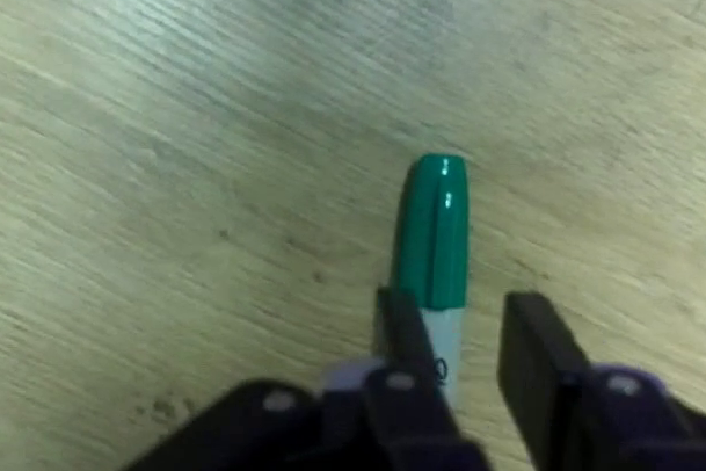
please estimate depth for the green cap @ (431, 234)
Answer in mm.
About 273 mm.
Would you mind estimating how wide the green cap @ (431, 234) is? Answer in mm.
About 23 mm.
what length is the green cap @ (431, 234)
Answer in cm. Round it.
About 5 cm.
